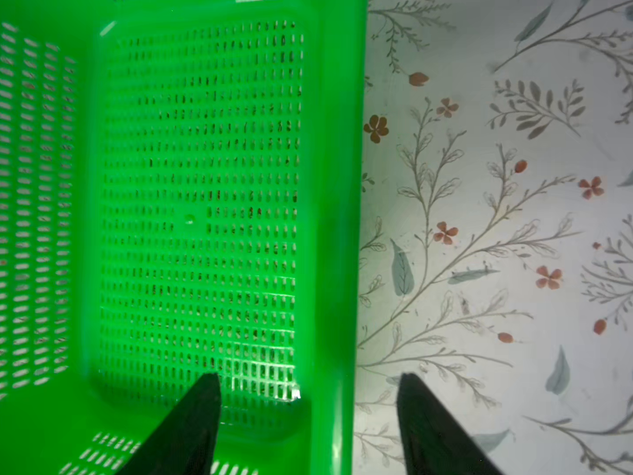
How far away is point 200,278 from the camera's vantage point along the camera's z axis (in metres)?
0.232

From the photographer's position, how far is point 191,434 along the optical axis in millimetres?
75

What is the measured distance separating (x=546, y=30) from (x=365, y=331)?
0.686 feet

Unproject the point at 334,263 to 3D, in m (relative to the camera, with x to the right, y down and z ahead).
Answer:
(0.006, 0.009, 0.110)

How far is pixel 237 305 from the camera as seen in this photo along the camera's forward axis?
0.732ft

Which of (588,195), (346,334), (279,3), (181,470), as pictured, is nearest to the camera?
(181,470)

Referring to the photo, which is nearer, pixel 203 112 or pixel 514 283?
pixel 514 283

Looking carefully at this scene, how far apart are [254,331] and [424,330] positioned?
0.119 metres

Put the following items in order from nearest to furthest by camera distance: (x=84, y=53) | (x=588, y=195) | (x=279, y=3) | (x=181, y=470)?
(x=181, y=470)
(x=588, y=195)
(x=279, y=3)
(x=84, y=53)

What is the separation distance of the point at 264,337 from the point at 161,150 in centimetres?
15.9

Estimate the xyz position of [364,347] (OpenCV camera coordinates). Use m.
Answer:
(0.032, 0.070, 0.207)

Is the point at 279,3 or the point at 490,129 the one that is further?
the point at 279,3

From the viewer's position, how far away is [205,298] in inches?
9.02

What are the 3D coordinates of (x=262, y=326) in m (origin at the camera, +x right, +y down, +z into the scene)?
(-0.040, 0.060, 0.220)

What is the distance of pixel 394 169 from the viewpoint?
198 mm

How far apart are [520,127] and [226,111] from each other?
0.651ft

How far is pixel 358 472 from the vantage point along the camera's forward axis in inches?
8.28

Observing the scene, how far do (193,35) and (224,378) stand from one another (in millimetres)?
249

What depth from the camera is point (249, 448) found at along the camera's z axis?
0.723 ft

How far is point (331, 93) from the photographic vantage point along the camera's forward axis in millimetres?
109

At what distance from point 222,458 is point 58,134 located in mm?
260

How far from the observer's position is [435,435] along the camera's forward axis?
7.1 centimetres

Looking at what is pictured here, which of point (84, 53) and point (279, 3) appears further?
point (84, 53)
